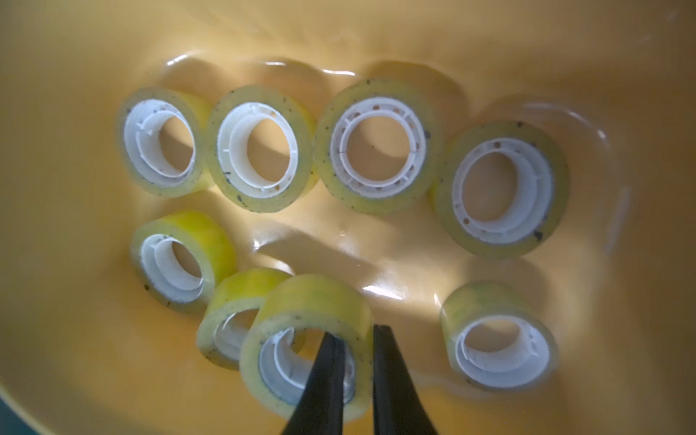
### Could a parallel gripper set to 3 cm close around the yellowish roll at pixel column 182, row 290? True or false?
False

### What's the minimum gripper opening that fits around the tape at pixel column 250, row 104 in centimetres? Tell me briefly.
Looks like 4.4 cm.

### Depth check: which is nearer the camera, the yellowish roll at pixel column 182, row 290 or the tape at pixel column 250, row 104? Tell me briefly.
the tape

